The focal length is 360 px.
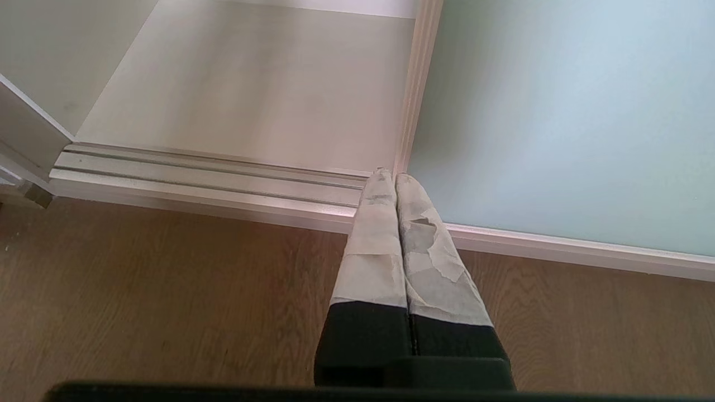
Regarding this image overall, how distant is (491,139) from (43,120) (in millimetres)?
910

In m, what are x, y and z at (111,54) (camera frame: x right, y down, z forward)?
(-0.625, -0.374, 0.893)

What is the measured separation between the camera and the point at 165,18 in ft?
3.251

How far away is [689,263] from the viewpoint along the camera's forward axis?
750mm

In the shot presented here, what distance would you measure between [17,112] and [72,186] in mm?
181

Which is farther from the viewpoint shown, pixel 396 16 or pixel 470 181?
pixel 396 16

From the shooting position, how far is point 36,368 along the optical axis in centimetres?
65.1

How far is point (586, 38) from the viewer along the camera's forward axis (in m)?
0.332

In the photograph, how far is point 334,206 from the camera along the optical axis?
2.528ft

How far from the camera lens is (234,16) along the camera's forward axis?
1001 millimetres

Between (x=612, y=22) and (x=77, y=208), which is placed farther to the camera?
(x=77, y=208)

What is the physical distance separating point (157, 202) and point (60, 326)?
30.5 cm

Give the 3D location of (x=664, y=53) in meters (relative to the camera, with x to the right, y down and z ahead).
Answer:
(0.296, -0.143, 0.337)

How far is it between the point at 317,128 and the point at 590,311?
737 mm

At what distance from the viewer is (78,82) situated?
81.3 centimetres

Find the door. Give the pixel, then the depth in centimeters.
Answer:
[558, 123], 43.7 centimeters

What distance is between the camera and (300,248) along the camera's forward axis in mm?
819

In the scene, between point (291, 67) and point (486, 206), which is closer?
point (486, 206)
